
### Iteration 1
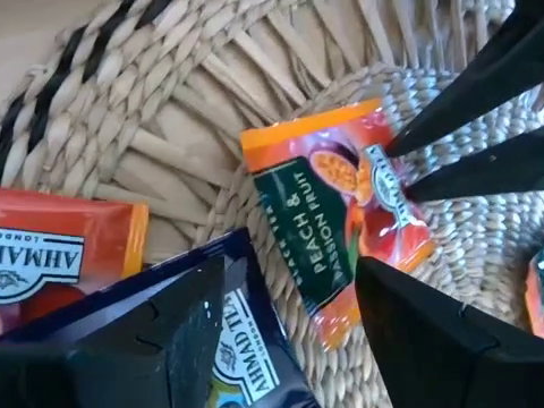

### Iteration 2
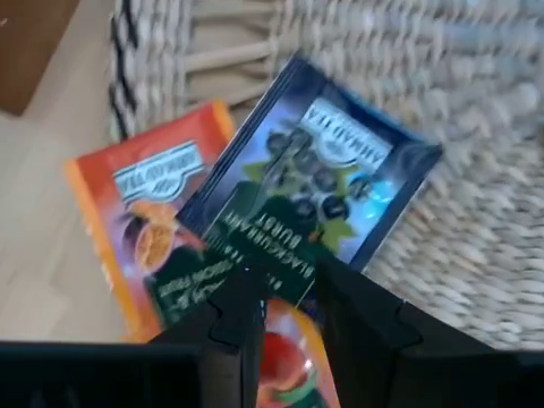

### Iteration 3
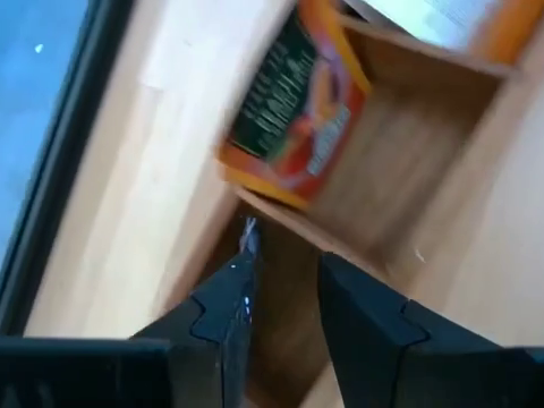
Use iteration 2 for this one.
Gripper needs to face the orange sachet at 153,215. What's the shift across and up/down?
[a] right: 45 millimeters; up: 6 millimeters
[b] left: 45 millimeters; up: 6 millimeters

b

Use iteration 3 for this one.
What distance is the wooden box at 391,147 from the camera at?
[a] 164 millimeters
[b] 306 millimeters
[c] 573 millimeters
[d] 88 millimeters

a


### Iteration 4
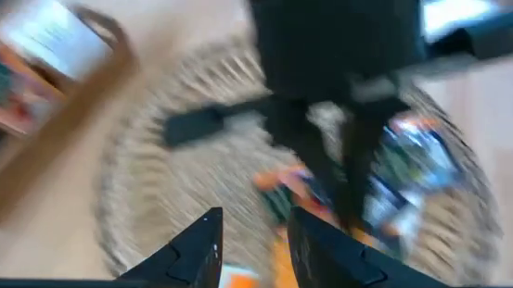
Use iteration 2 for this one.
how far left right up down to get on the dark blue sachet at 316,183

Right: 15 millimeters; up: 18 millimeters.

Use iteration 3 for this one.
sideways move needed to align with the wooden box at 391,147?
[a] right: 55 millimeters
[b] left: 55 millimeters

a

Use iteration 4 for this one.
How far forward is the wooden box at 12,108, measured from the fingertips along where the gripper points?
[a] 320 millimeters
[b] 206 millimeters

b

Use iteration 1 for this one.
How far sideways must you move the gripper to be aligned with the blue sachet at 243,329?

Left: 11 millimeters.

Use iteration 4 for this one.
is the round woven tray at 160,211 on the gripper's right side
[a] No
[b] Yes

a

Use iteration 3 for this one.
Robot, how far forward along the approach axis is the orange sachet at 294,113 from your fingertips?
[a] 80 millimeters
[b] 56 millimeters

b

